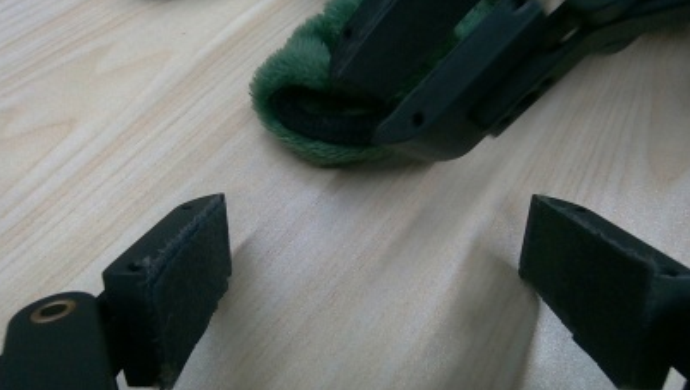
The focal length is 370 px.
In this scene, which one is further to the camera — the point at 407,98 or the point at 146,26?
the point at 146,26

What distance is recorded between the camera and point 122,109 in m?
0.13

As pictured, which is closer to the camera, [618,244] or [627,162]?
[618,244]

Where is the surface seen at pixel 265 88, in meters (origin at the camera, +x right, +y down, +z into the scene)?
(-0.022, -0.030, 0.104)

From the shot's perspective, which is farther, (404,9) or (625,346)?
(404,9)

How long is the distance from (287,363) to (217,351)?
1.8 cm

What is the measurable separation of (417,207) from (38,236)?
4.39 inches

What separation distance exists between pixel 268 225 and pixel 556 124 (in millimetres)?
102

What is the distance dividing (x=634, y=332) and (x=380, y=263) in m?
0.06

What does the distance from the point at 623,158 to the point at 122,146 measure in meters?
0.16

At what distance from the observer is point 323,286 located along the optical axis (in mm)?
101

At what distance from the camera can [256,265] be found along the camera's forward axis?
10.4 cm

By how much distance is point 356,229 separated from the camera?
0.11m

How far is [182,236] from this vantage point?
0.07m

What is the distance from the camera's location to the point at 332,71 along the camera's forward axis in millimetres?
94

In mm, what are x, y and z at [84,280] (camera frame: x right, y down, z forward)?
(-71, 24, 101)

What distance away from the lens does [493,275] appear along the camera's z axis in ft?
0.34

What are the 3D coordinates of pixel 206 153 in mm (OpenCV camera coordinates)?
(-45, -13, 121)

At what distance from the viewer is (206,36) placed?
14.6cm

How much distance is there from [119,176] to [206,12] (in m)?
0.08

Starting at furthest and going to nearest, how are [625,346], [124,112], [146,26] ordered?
[146,26]
[124,112]
[625,346]

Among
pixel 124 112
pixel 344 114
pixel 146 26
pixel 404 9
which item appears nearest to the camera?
pixel 404 9

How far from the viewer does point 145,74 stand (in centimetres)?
13.7
